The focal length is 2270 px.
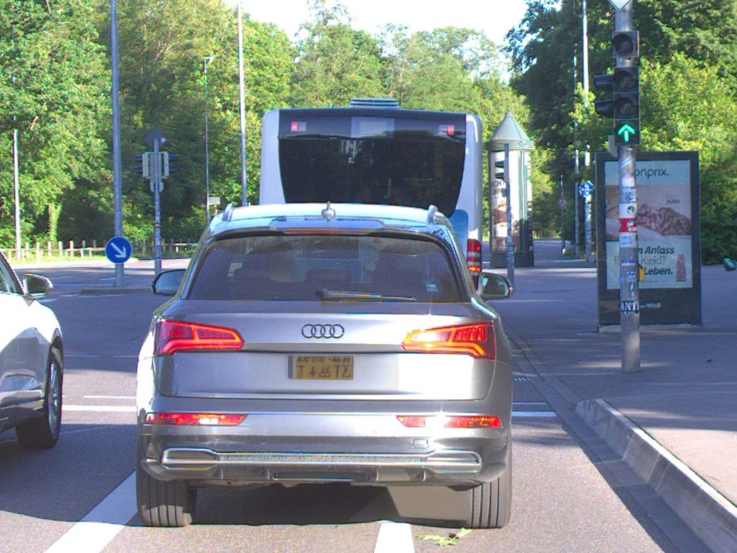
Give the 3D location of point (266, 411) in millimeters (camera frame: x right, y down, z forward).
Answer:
(-470, 616, 10452)

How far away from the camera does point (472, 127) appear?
81.6 feet

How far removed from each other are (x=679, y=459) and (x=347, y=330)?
12.4 feet

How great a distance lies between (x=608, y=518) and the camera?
12.1m

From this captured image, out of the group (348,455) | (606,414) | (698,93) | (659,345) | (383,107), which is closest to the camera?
(348,455)

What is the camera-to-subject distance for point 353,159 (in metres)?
24.8

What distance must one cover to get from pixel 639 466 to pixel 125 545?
482 cm

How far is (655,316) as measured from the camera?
3060 centimetres

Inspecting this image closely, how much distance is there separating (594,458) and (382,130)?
33.3ft

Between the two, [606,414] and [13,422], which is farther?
[606,414]

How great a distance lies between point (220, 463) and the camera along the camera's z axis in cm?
1035

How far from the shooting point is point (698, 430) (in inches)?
600

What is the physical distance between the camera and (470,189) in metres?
24.8

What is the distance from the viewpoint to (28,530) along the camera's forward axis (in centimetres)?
1144

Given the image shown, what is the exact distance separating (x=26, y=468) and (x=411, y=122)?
36.8 ft

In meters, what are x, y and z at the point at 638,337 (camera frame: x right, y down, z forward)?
(3.50, 0.78, 29.38)

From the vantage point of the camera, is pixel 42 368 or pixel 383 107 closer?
pixel 42 368

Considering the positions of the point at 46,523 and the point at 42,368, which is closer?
the point at 46,523

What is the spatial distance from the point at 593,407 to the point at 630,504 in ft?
22.2

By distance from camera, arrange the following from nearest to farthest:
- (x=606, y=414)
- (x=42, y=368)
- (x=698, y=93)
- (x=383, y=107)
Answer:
(x=42, y=368) → (x=606, y=414) → (x=383, y=107) → (x=698, y=93)

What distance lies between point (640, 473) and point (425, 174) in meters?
10.9

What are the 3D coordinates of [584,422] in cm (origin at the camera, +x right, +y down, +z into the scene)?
(173, 116, 1816)

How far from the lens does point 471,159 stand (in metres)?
24.4
